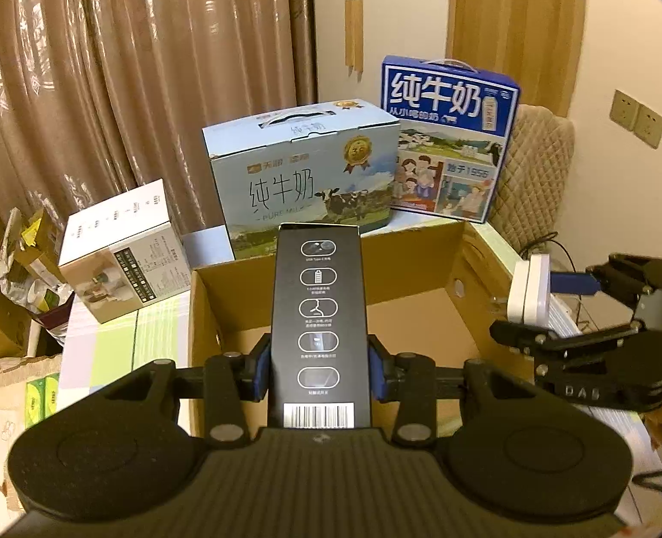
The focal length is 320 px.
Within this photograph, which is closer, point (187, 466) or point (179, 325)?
point (187, 466)

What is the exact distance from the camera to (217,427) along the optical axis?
6.2 cm

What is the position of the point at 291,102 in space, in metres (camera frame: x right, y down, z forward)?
(-0.158, -0.671, 1.166)

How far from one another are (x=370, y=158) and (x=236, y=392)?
0.423 meters

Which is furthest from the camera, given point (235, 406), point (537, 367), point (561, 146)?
point (561, 146)

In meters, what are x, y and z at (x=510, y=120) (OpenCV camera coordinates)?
(0.291, -0.236, 0.416)

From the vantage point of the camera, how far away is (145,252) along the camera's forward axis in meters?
0.378

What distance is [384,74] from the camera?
42.3 centimetres

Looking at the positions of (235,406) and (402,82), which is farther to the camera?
(402,82)

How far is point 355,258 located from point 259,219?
315 millimetres

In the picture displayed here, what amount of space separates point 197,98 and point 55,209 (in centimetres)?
83.6

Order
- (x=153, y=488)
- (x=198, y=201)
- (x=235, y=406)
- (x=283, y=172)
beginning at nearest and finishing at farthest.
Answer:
(x=153, y=488), (x=235, y=406), (x=283, y=172), (x=198, y=201)

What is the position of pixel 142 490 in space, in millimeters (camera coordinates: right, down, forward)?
(-32, 39, 38)

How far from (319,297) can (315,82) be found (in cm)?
126.7

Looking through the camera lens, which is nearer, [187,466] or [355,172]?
[187,466]

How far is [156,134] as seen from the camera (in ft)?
3.578

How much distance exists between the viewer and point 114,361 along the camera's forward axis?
1.202 feet

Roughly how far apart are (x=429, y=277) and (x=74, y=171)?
143.4 centimetres

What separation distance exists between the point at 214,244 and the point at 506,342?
1.565 feet

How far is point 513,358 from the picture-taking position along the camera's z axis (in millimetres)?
307

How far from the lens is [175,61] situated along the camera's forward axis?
921 millimetres

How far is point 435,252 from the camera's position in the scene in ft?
1.300

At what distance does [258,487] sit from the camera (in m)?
0.046
